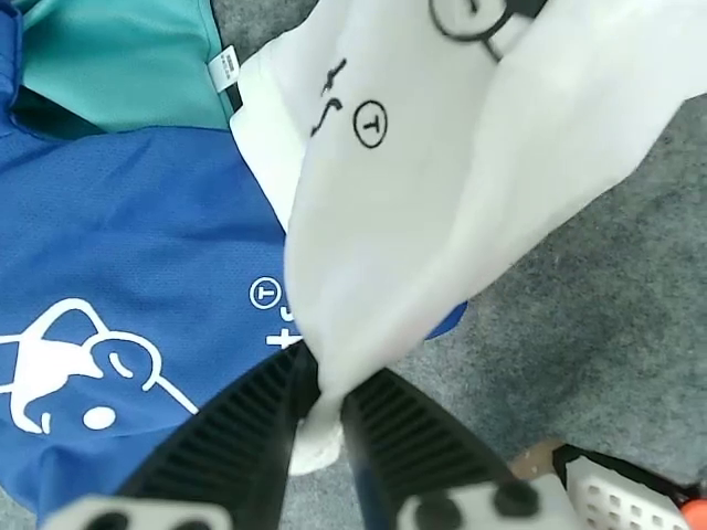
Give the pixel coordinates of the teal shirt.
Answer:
(122,55)

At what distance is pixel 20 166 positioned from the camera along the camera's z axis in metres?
0.172

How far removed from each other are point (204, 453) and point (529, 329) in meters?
0.178

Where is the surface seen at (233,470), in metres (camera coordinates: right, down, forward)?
(-0.020, 0.035, 0.087)

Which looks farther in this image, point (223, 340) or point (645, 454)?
point (645, 454)

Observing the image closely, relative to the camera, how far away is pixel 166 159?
0.195 m

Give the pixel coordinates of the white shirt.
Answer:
(464, 166)

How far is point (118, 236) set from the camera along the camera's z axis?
187 mm

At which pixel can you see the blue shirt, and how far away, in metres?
(133,243), 0.188 metres

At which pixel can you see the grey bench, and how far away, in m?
(597, 331), 0.228 m

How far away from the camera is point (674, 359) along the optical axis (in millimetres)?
227

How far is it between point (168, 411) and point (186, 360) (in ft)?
0.075

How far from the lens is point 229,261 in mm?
192

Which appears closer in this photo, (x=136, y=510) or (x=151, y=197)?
(x=136, y=510)

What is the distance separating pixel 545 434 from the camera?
24.2 cm

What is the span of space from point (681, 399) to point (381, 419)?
0.649 ft

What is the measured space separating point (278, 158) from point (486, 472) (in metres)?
0.142

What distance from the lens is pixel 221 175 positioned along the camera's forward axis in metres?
0.195

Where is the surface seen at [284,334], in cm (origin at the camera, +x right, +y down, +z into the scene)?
(-2.7, 2.7, 19.7)

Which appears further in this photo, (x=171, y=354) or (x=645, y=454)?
(x=645, y=454)

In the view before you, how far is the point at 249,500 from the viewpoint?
8.1 cm
